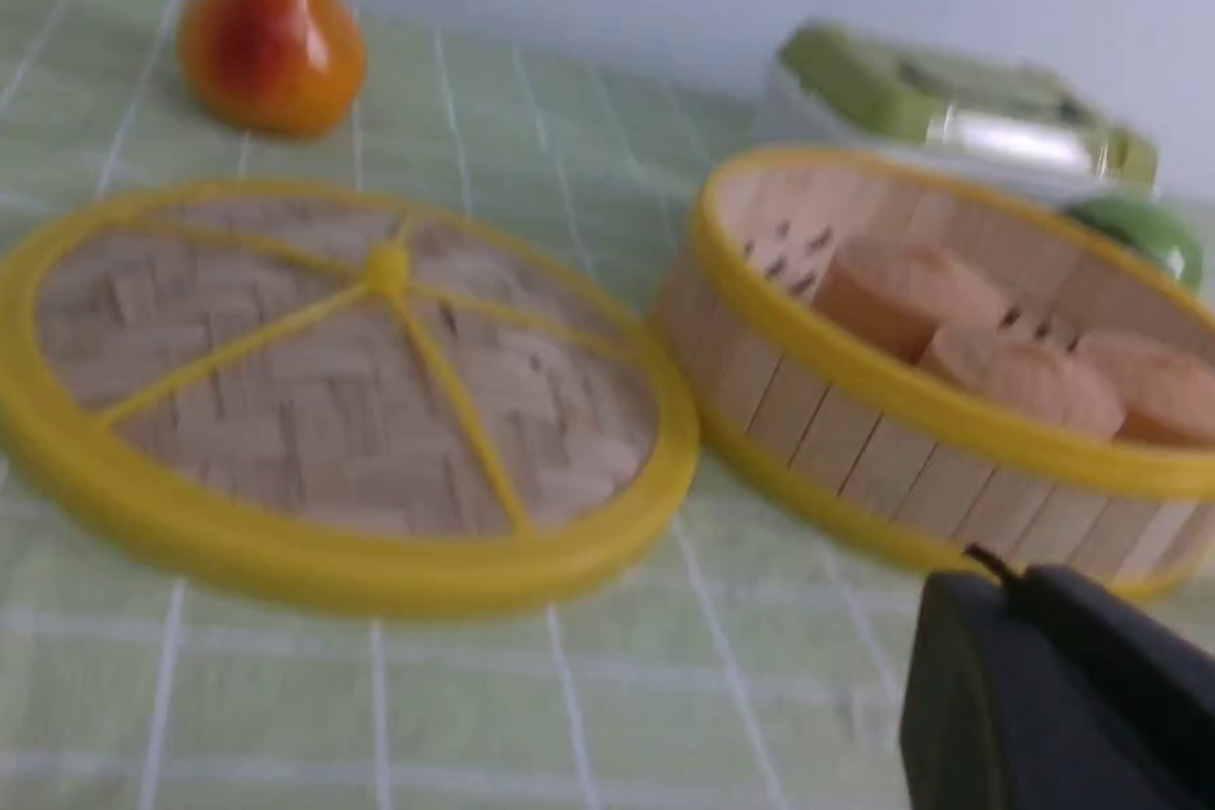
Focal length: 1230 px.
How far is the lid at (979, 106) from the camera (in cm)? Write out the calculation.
True size ~ 18.6 cm
Opposite edges: (786, 66), (1149, 142)
Size in the image = sqrt((1149 - 786)**2 + (142 - 66)**2) = 371 px
Distance from the camera = focal length * true size / size in the image = 1230 * 18.6 / 371 = 61.7 cm
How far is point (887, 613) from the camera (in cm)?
36.7
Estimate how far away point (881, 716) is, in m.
0.328
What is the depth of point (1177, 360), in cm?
41.5
